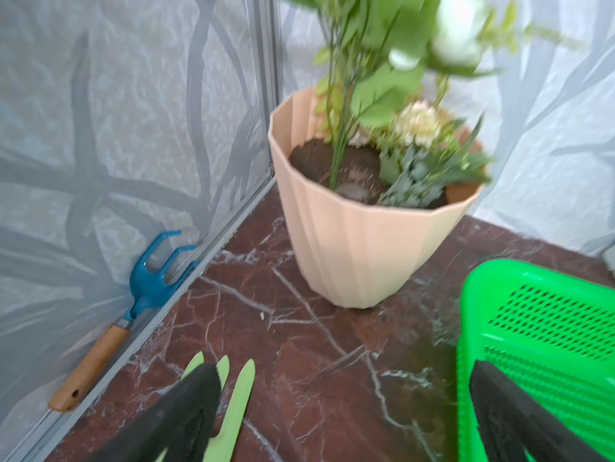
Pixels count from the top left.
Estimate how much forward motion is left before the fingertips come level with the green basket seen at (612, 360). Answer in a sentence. The approach depth from the fingertips to the green basket is about 13.5 cm.
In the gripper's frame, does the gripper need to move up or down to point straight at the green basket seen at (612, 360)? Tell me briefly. Move down.
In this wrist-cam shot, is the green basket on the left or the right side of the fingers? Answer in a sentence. Horizontally, the green basket is offset from the gripper to the right.
